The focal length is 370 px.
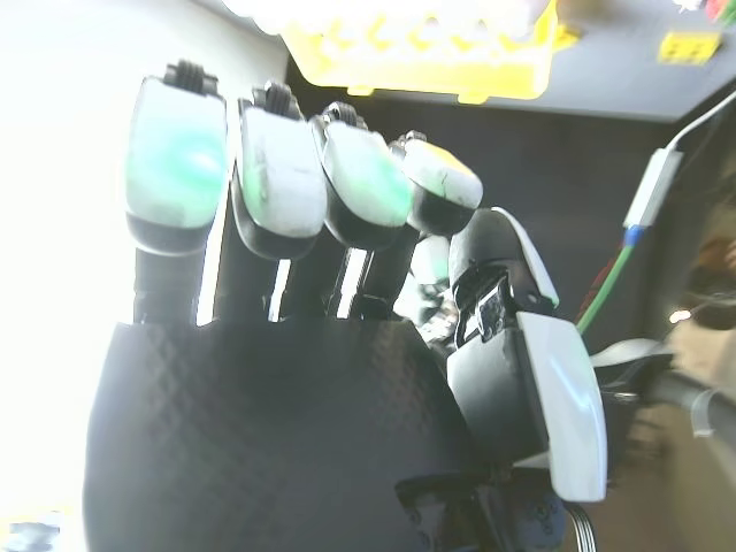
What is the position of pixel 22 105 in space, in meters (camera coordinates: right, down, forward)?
(-0.320, -0.166, 0.315)

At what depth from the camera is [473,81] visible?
370mm

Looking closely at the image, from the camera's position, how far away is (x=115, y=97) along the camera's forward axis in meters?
0.378

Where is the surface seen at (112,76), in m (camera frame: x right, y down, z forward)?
(-0.275, -0.223, 0.371)

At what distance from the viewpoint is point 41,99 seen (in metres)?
0.326

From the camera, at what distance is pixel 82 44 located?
34.4cm

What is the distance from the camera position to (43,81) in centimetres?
32.4

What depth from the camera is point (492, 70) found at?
14.24 inches

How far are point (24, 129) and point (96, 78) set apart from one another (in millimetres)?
87

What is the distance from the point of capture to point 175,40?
16.34 inches

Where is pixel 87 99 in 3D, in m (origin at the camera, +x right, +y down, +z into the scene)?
(-0.290, -0.192, 0.358)

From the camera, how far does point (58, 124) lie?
1.115 feet

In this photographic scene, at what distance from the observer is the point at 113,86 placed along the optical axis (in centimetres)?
37.4
